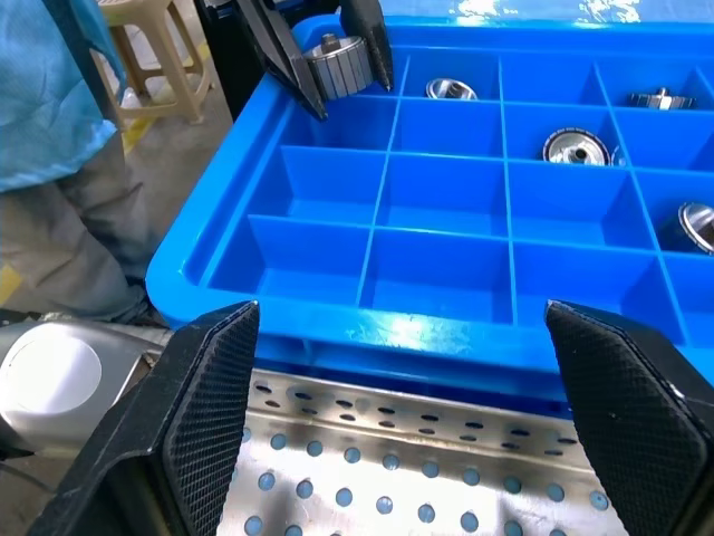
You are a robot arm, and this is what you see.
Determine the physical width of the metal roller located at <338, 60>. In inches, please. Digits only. 1
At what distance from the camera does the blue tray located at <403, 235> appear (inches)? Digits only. 7
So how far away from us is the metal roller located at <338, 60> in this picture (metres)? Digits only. 0.20
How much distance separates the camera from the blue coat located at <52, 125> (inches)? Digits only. 24
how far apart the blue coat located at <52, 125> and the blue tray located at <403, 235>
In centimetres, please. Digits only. 65
